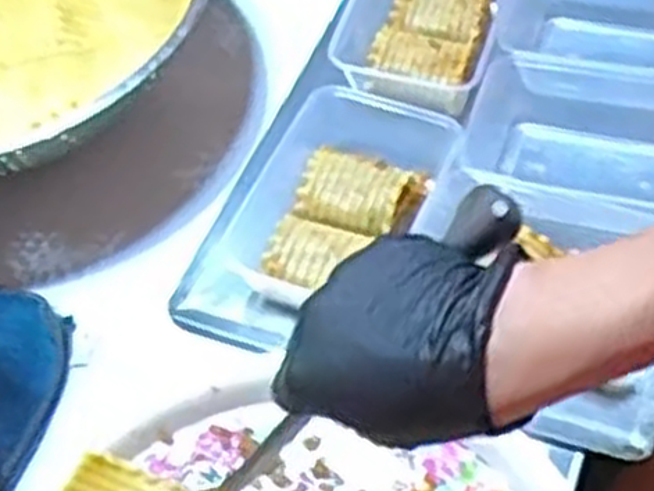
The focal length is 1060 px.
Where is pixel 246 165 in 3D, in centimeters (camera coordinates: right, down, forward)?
(-5.8, -5.8, 77.3)

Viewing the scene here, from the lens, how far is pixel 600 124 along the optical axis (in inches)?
30.91

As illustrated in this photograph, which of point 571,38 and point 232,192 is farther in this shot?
point 571,38

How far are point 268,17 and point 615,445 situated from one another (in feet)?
1.514

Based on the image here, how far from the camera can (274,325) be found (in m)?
0.706

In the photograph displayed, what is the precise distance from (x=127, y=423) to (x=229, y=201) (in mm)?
173

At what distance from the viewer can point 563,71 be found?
2.549 ft

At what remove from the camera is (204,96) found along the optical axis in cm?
85.2

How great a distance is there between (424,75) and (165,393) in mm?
303

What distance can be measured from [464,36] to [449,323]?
17.92 inches

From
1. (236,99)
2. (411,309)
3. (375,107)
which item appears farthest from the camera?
(236,99)

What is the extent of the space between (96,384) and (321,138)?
232mm

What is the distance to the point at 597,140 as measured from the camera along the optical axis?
0.774m

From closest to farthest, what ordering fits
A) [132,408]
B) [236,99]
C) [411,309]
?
[411,309] → [132,408] → [236,99]

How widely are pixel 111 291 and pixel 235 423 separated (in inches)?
5.49

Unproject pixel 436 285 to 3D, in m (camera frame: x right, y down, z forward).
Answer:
(0.044, 0.016, 0.428)

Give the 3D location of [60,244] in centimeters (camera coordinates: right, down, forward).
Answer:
(-19.0, 0.0, 77.2)

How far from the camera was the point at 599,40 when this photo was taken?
845 millimetres

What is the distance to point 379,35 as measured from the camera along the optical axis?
0.828 m

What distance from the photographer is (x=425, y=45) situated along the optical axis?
2.688 ft

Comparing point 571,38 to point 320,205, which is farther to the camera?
point 571,38

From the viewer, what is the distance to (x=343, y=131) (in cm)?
76.8
